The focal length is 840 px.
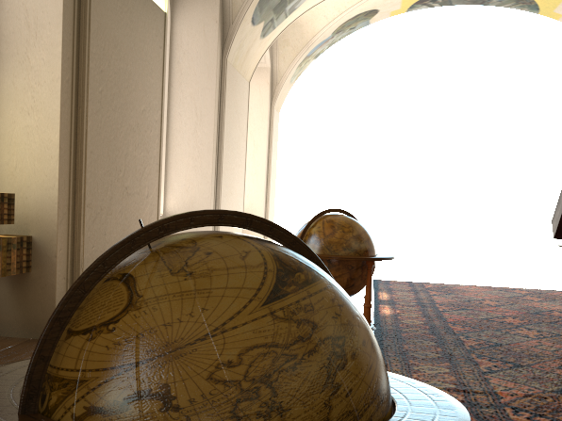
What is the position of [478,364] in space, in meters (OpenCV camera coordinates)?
(1.88, 1.47, 7.94)

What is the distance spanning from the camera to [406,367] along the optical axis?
7.59m

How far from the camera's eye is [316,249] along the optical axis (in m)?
8.34

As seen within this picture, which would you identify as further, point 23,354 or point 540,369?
point 540,369

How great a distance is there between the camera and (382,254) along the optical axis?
876 centimetres

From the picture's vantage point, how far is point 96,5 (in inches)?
348

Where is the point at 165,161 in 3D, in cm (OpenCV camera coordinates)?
(-221, -93, 1604)

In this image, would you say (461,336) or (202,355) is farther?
(461,336)

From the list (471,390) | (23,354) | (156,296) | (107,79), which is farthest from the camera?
(107,79)

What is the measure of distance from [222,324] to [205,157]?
47.2 ft

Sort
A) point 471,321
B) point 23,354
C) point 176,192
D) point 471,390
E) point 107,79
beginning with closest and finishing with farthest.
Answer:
point 471,390, point 23,354, point 107,79, point 471,321, point 176,192

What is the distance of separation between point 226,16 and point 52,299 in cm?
933

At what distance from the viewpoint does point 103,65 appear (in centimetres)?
911

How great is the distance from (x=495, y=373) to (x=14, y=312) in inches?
184

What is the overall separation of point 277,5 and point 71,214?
10.4 m

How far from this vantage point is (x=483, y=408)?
6.14 m

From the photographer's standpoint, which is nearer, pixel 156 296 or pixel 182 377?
pixel 182 377

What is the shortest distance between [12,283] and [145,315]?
22.7 ft

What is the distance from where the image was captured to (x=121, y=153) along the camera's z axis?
986 centimetres

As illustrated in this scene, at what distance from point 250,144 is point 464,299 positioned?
1113cm

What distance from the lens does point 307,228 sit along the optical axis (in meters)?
8.50

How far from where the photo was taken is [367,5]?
22953 millimetres

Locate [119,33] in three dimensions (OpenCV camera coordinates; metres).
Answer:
(-1.84, -2.00, 9.63)
